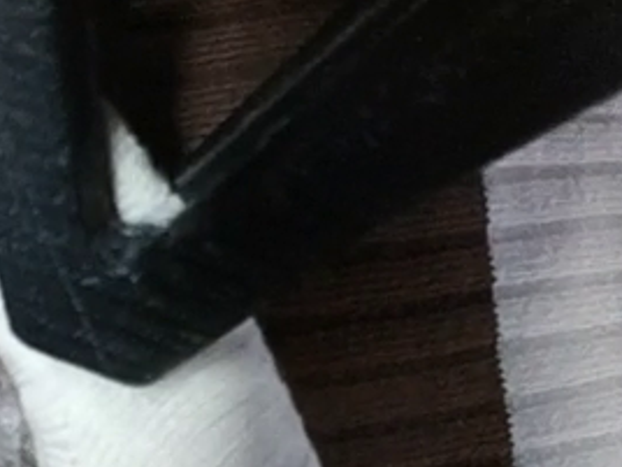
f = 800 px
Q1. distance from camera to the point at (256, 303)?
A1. 64 mm, roughly.

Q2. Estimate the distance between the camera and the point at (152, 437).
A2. 71 mm or so.

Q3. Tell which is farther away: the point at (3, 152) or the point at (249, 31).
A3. The point at (249, 31) is the farther one.

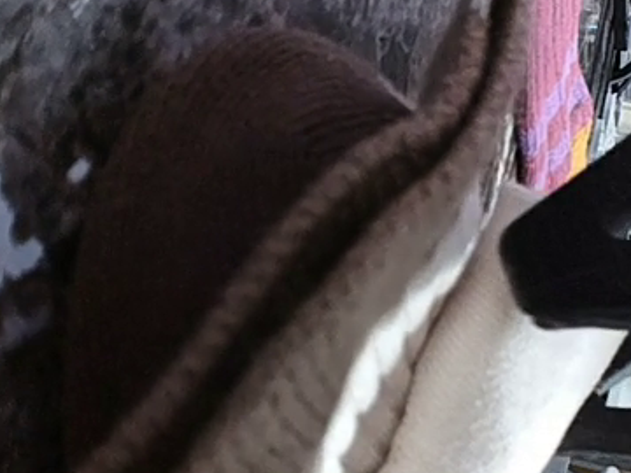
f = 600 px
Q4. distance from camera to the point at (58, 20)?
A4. 42 mm, roughly.

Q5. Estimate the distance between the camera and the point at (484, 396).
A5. 82 mm or so.

